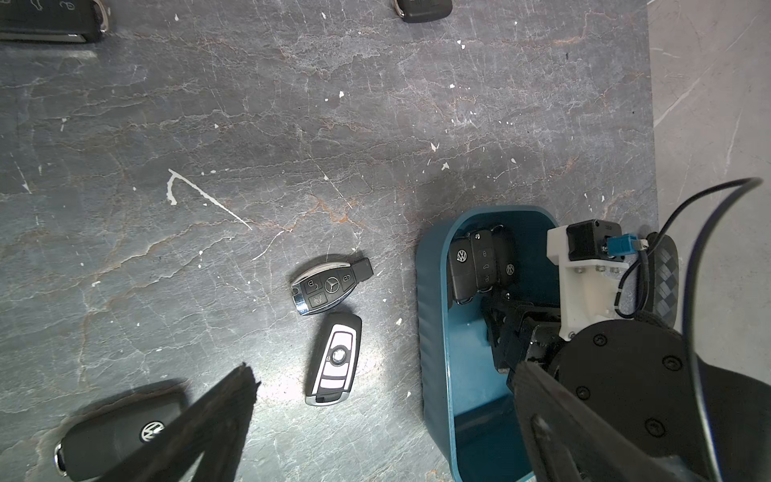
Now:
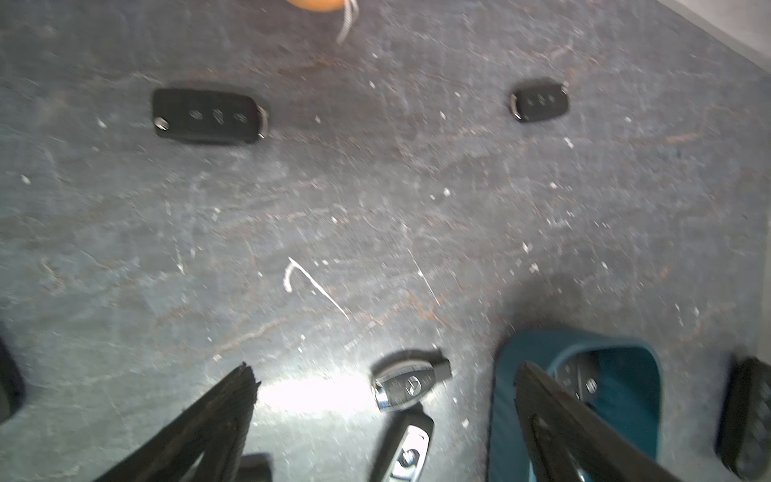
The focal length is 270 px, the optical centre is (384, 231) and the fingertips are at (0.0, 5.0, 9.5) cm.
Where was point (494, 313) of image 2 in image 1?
[411, 212]
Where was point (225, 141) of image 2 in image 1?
[58, 41]
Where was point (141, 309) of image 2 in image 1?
out of view
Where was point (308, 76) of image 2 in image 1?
out of view
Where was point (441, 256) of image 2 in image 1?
[346, 159]
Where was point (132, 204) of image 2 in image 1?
out of view
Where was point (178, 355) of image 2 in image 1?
[42, 285]
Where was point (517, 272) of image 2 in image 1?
[429, 172]
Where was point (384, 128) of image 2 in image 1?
[259, 28]
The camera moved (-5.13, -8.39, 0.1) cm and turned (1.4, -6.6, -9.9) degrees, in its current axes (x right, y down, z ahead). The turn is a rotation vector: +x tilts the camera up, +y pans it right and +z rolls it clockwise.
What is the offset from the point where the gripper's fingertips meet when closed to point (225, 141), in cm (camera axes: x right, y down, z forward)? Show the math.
Same point in image 1: (58, 41)
Lens distortion: small
Without the rotation = (58, 41) rotated by (-1.4, 6.6, 9.9) degrees = (160, 27)
Shift in y = 27 - 141 = -114 px
Pixels from centre = 27 - 231 = -204 px
Depth = (focal length * move down - pixels from centre * move ahead) / shift = (270 * (-8.39) - (-204) * 0.1) / (-114) = (-2265.3 - (-20.4)) / (-114) = -2244.9 / (-114) = 19.7 cm
Right of the camera ≈ -11.6 cm
Down from the camera ≈ -6.1 cm
From the fingertips = (right, down, depth) - fingertips = (-11.6, -6.1, 19.7) - (0.0, 5.0, 9.5) = (-11.6, -11.1, 10.2) cm
Would the fingertips close on that exact spot? no
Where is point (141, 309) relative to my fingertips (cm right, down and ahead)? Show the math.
Same point in image 1: out of view, so can't triangulate
Depth ≈ 18.9 cm
Right of the camera ≈ -17.0 cm
Down from the camera ≈ 5.2 cm
From the fingertips = (right, down, depth) - fingertips = (-17.0, 5.2, 18.9) - (0.0, 5.0, 9.5) = (-17.0, 0.2, 9.4) cm
Would the fingertips close on that exact spot? no
